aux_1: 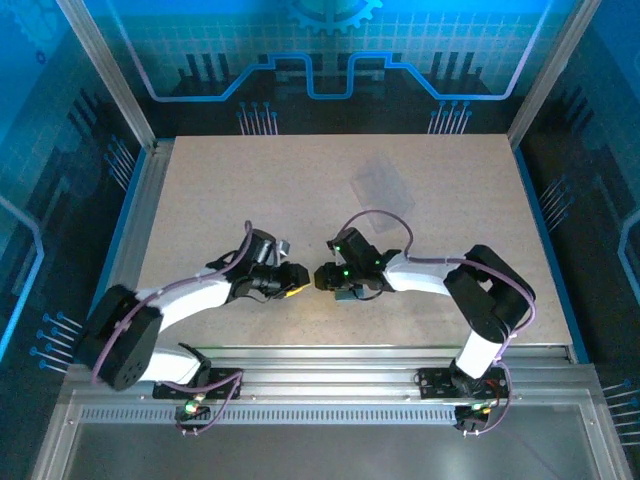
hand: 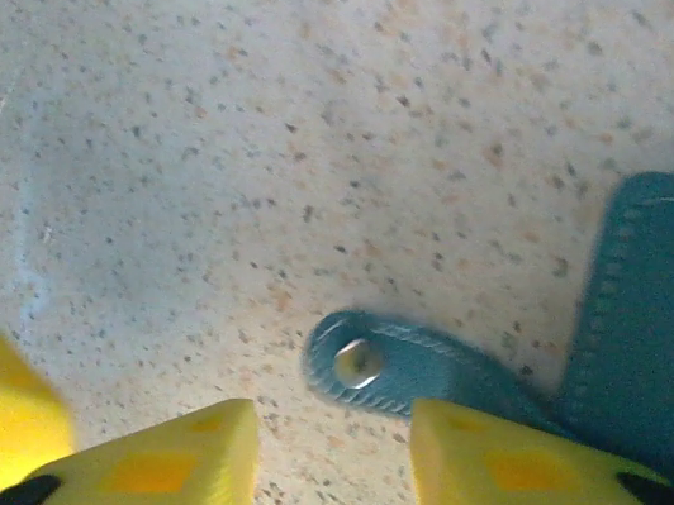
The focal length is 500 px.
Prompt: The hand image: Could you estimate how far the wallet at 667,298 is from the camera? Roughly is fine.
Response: Roughly 8 centimetres from the viewpoint.

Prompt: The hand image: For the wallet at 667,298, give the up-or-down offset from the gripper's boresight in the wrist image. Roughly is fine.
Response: Go 3 centimetres up.

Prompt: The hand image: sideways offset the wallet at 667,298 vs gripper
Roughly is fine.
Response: About 5 centimetres to the right, I think.

